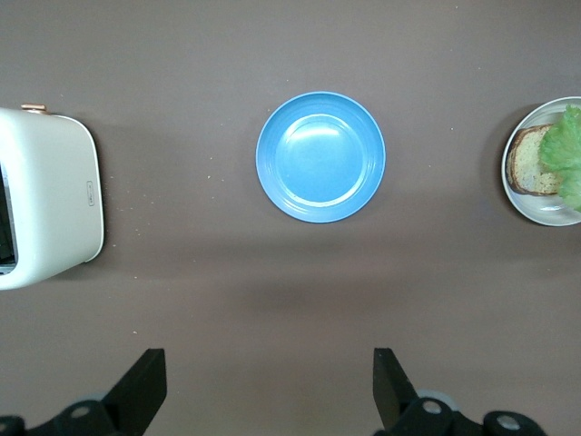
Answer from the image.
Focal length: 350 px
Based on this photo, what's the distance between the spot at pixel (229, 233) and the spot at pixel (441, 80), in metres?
0.418m
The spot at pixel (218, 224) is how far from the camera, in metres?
0.584m
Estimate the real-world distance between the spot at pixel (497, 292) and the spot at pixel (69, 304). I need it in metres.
0.745m
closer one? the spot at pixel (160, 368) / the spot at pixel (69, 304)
The spot at pixel (160, 368)
